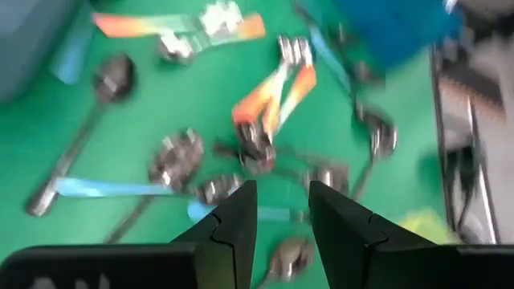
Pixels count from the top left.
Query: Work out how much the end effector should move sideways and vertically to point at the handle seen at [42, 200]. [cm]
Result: 18.8cm left and 5.7cm down to line up with the handle seen at [42, 200].
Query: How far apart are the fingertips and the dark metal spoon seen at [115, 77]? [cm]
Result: Looks like 22.8cm.
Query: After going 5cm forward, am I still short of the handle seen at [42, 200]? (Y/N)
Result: Y
